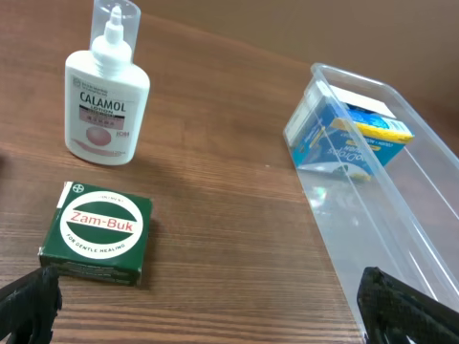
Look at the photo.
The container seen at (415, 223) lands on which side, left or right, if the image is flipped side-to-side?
Left
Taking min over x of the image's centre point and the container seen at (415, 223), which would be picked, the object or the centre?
The centre
